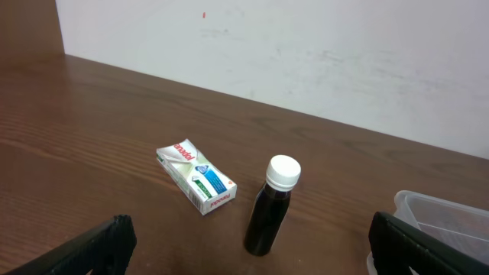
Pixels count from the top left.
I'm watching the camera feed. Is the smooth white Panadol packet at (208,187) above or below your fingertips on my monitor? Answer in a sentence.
The smooth white Panadol packet at (208,187) appears above the fingertips in the shot.
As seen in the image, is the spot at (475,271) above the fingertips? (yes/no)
No.
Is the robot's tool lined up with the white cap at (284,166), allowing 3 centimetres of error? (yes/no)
No.
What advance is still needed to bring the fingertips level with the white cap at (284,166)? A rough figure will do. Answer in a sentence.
The white cap at (284,166) lies ahead of the gripper tips, along the gripper axis, by 0.12 metres.
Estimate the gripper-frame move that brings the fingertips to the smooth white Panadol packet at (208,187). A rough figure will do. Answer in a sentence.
The fingertips will meet the smooth white Panadol packet at (208,187) after a gripper-frame move of 0.04 metres to the left, 0.11 metres down and 0.17 metres forward.
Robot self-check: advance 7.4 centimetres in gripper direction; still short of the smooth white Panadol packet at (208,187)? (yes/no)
Yes.
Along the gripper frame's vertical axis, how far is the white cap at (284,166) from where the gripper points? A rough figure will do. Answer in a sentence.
The TCP, moving up or down in the end effector's frame to center on the white cap at (284,166), needs to go 0.05 metres down.
